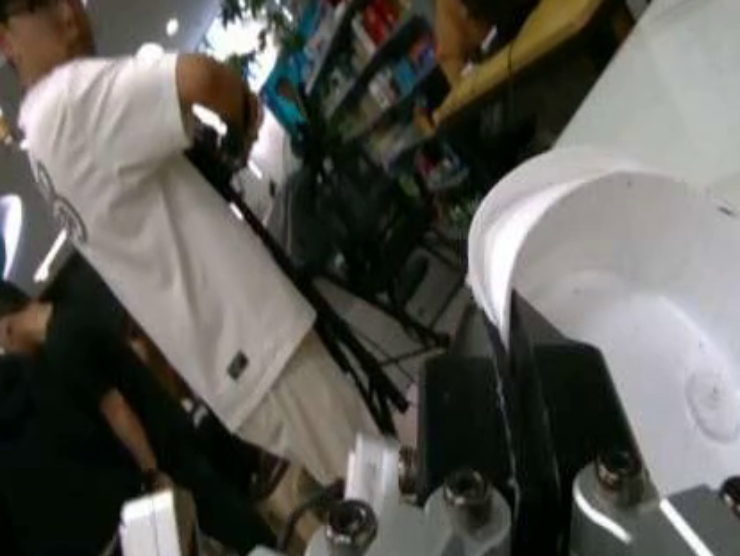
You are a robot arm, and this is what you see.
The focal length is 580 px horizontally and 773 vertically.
Query: From the camera, how far is the surface at <210, 185>? Answer in metres. Reply in plain English.
Result: It's roughly 1.241 metres from the lens.
Query: Work out whether the surface at <68, 40> or the surface at <696, 138> is the more distant one. Reply in plain English.
Result: I think the surface at <68, 40>.
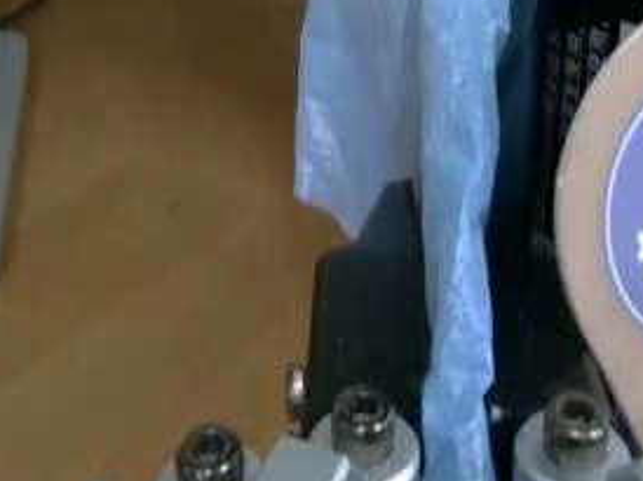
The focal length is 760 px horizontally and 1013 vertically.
Query: From the camera, how far is the surface at <231, 271>? Answer in metres. Reply in plain English.
Result: It's roughly 1.027 metres from the lens.
Query: Work out whether the surface at <97, 10> or the surface at <109, 303> is the more distant one. Reply in plain English.
Result: I think the surface at <97, 10>.
